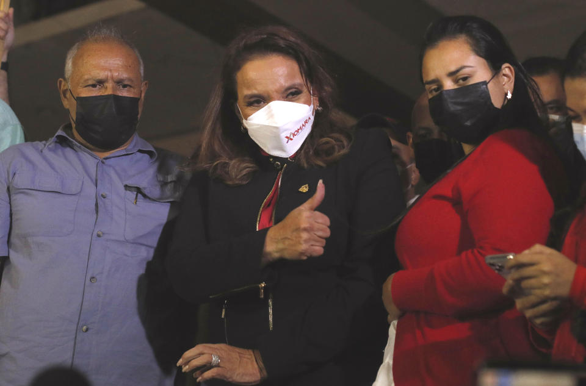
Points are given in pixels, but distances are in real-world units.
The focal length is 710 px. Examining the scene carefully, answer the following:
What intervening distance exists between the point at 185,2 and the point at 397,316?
9.87 ft

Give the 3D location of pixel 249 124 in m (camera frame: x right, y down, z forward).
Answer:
(-0.15, -0.23, 2.40)

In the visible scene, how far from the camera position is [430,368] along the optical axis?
5.95 feet

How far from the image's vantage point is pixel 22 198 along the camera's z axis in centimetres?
268

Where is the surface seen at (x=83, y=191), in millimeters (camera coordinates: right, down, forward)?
(-807, -5, 2738)

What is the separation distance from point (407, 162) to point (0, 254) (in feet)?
5.22

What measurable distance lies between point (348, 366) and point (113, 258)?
39.8 inches

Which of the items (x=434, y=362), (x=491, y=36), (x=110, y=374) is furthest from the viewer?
(x=110, y=374)

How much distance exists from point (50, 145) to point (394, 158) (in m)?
1.38

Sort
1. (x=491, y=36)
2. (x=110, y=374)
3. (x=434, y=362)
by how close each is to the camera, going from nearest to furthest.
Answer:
(x=434, y=362)
(x=491, y=36)
(x=110, y=374)

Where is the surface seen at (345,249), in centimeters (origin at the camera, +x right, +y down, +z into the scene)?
(17, 18, 223)

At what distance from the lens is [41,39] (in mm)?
4848

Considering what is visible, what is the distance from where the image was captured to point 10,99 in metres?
3.41

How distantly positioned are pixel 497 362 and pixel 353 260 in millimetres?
1321

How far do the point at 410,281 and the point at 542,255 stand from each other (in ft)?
1.50

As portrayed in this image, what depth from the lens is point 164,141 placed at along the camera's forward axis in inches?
166

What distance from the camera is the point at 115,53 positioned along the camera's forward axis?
9.72 feet

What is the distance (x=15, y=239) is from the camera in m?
2.65

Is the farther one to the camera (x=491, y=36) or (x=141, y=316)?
(x=141, y=316)

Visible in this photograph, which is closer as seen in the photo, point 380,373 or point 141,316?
point 380,373

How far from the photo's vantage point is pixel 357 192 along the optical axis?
2.25 metres

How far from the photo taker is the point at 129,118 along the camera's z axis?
9.40ft

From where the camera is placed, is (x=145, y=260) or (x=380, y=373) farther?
(x=145, y=260)
